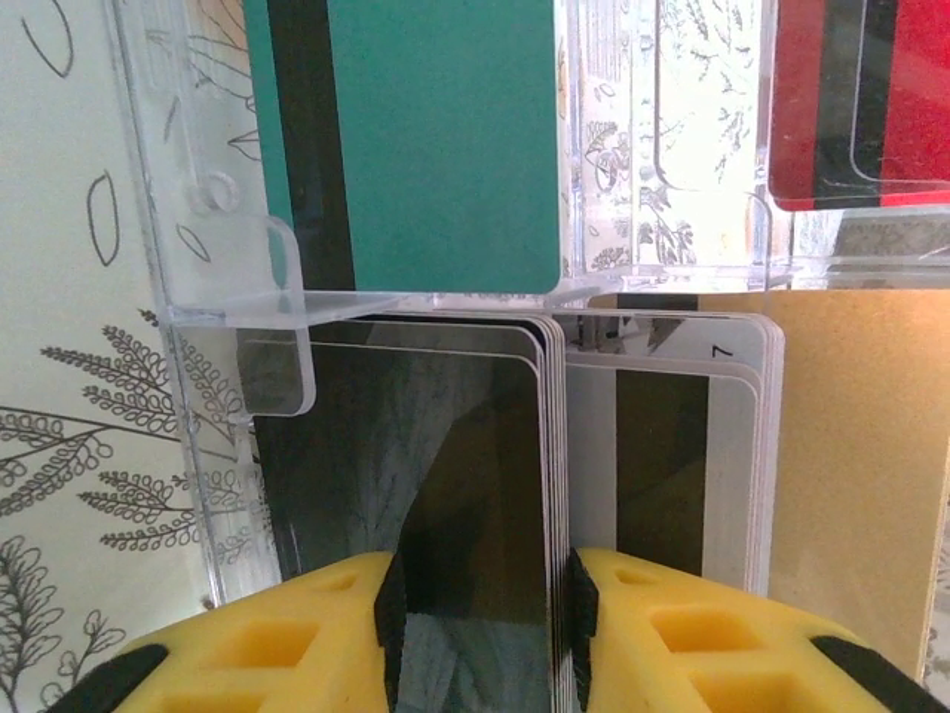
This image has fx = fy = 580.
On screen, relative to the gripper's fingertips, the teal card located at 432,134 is higher.
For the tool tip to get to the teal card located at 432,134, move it 0.7 centimeters to the left, 6.6 centimeters up and 1.5 centimeters forward.
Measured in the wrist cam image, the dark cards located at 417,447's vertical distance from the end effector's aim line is 2.1 centimeters up.
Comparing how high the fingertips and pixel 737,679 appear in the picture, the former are higher.
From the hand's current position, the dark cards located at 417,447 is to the left.
